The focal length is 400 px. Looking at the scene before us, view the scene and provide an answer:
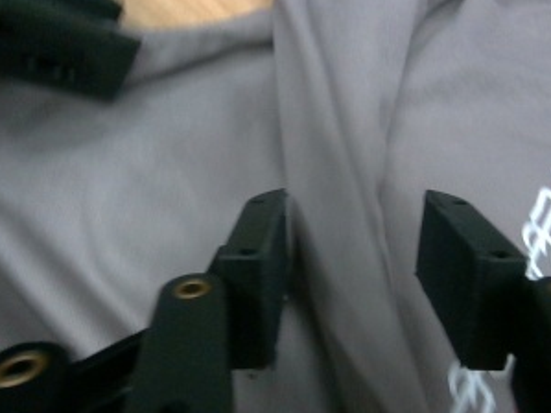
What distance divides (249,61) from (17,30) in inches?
2.88

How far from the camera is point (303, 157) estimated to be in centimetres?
11.9

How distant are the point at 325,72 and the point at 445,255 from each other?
0.261 feet

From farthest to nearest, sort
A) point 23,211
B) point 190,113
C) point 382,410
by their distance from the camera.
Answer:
point 190,113, point 23,211, point 382,410

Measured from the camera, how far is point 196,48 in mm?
151

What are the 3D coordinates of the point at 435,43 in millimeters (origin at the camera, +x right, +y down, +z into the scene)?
(63, -64, 152)

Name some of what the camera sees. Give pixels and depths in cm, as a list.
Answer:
- grey garment (330, 124): 12.0 cm

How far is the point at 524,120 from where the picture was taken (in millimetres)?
142

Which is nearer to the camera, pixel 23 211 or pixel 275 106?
pixel 23 211

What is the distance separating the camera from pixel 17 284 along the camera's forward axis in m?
0.10

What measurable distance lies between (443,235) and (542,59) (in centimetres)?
12.2

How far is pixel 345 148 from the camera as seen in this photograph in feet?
0.38

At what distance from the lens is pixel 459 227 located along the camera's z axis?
77 millimetres

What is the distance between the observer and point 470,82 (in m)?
0.14

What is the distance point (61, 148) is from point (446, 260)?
4.59 inches

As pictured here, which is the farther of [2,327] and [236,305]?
[2,327]

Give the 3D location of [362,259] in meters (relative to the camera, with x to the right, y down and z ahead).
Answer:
(0.022, 0.013, 0.099)

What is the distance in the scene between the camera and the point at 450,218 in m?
0.08
